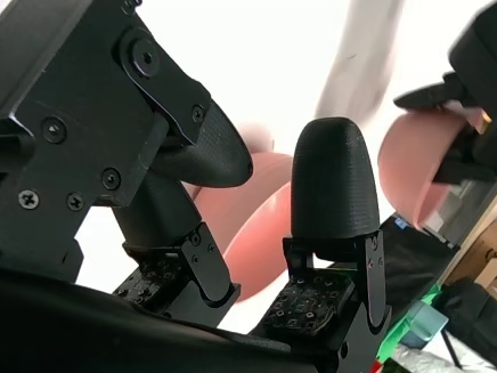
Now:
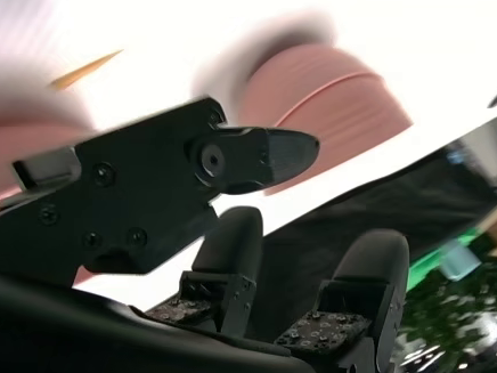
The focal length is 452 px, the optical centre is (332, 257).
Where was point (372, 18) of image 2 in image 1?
[304, 119]
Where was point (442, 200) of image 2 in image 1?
[398, 265]
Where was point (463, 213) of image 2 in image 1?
[421, 274]
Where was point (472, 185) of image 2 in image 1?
[422, 245]
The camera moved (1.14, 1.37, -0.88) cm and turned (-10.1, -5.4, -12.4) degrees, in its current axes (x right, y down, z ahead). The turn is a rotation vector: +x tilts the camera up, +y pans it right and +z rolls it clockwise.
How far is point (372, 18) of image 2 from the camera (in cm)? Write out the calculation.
In image 1: (304, 119)
Lens distortion: small
Corrected for the turn = (304, 119) rotated by (10.1, 5.4, 12.4) degrees = (388, 28)
Shift in x = 388 − 372 = 16 px
Pixels from centre = 388 − 332 = 56 px
Depth = (focal length × move right − pixels from centre × move ahead) ÷ shift = (452 × 1.14 − 56 × (-0.88)) ÷ 16 = (515.28 − (-49.28)) ÷ 16 = 564.56 ÷ 16 = 35.3 cm
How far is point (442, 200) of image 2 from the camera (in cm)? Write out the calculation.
In image 1: (398, 265)
Lens distortion: small
Corrected for the turn = (398, 265) rotated by (10.1, 5.4, 12.4) degrees = (448, 204)
Shift in x = 448 − 442 = 6 px, too small to triangulate
Depth by eye ≈ 111.9 cm
